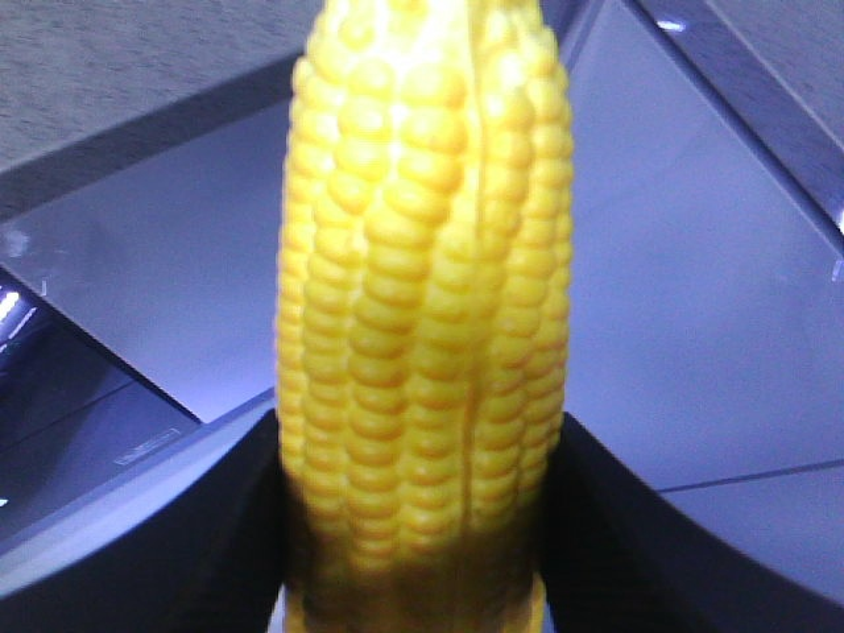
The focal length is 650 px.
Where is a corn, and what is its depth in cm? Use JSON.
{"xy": [426, 251], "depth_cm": 8.3}
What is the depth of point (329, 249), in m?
0.09
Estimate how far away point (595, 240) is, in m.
0.70
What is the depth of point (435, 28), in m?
0.08
